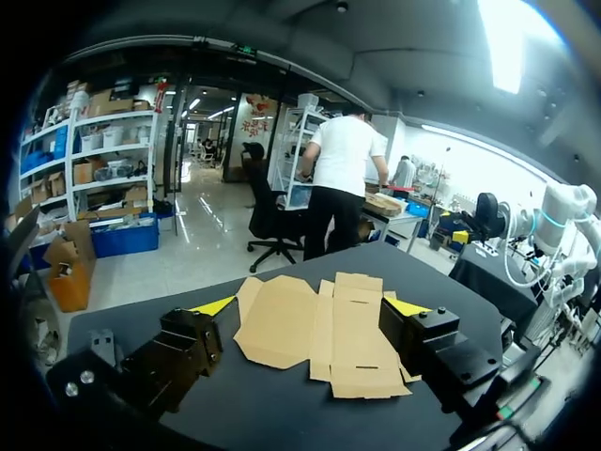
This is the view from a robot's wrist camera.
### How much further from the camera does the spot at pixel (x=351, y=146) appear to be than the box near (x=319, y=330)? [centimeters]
80

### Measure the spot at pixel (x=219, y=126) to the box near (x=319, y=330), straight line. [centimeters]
534

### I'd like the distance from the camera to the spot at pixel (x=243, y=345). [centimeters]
30

